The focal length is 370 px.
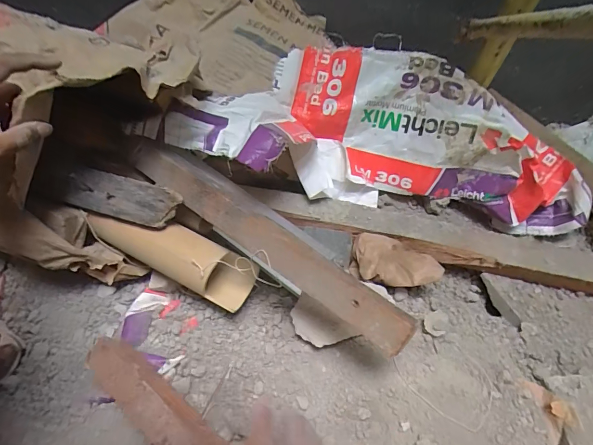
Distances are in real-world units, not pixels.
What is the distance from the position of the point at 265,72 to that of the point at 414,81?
0.25 meters

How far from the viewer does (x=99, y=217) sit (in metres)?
0.49

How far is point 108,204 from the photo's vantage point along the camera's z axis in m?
0.48

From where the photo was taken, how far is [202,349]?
0.50 metres

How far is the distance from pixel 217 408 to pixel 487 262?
1.431 feet

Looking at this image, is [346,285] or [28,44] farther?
[28,44]

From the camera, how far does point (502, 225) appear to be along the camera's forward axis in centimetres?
63.8

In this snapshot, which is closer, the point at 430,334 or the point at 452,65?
the point at 430,334

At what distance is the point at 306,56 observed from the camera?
2.158ft

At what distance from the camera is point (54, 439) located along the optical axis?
45.6cm

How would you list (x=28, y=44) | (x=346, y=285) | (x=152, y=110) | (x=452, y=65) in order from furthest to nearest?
1. (x=452, y=65)
2. (x=152, y=110)
3. (x=28, y=44)
4. (x=346, y=285)

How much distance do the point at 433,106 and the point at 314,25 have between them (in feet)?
1.04

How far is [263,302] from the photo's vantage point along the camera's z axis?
0.54 m

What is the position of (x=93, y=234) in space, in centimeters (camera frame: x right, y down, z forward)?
(-27.0, 1.6, 50.8)

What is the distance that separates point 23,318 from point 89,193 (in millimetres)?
213

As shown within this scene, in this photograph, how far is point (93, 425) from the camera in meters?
0.46

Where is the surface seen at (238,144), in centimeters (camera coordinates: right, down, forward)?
(-7.4, -10.2, 48.6)

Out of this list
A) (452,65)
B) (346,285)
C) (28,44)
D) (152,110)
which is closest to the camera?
(346,285)

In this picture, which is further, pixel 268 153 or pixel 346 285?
pixel 268 153

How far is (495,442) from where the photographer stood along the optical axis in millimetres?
404

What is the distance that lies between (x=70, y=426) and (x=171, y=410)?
0.16 meters

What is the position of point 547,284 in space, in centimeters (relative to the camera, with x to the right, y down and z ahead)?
(39.5, 9.8, 56.6)

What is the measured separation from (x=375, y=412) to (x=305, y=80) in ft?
1.68
